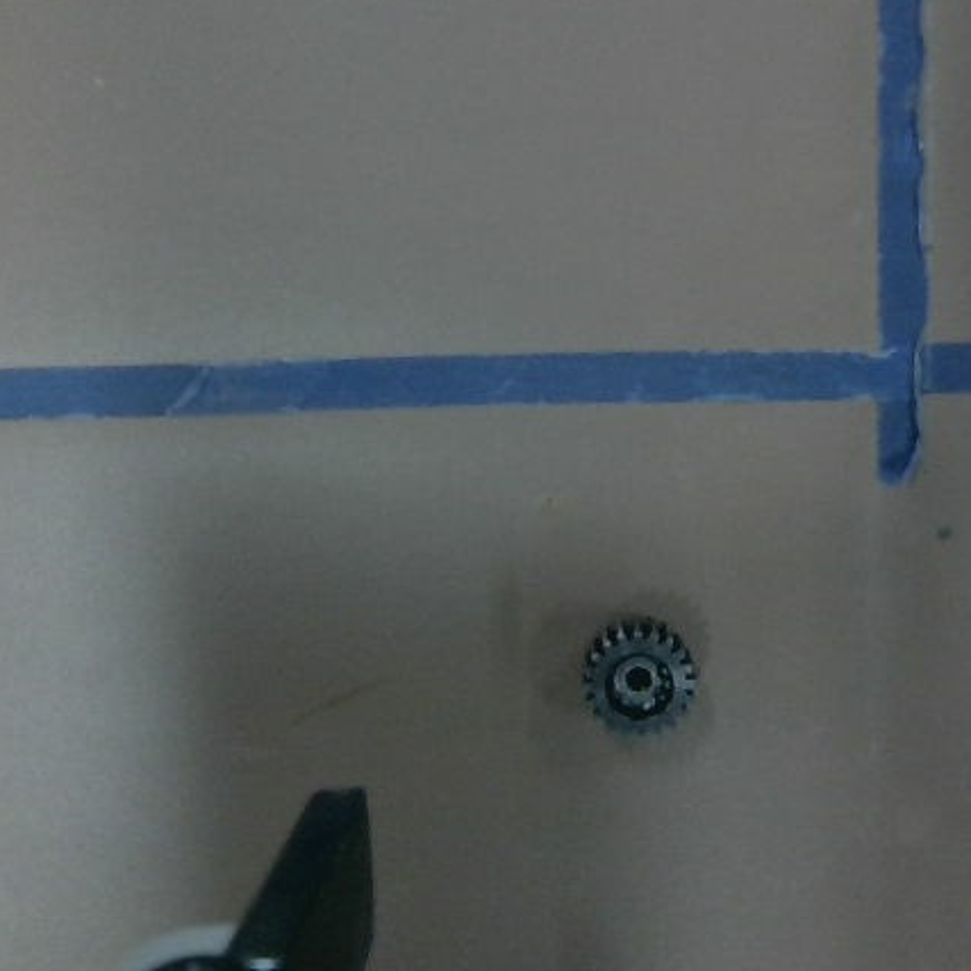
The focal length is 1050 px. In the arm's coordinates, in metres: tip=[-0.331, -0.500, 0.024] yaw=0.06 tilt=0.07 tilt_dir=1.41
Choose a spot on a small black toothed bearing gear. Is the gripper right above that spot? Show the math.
Small black toothed bearing gear: pixel (637, 662)
Where the gripper would land: (663, 708)
Gap right in the image: about -0.004 m
Gap up in the image: about 0.009 m
Image right, in the arm's axes = (cos(yaw), sin(yaw)) = (cos(0.06), sin(0.06)) = (0.998, 0.060)
Image up, in the arm's axes = (-sin(yaw), cos(yaw)) = (-0.060, 0.998)
Move = gap right * image right + gap up * image up = -0.004 * (0.998, 0.060) + 0.009 * (-0.060, 0.998) = (-0.005, 0.009) m
Target = tip + move = (-0.331, -0.500) + (-0.005, 0.009) = (-0.336, -0.491) m
Distance to move = sqrt((-0.005)^2 + 0.009^2) = 0.010 m
Lined up (within 0.02 m)? 0.010 < 0.02, so yes
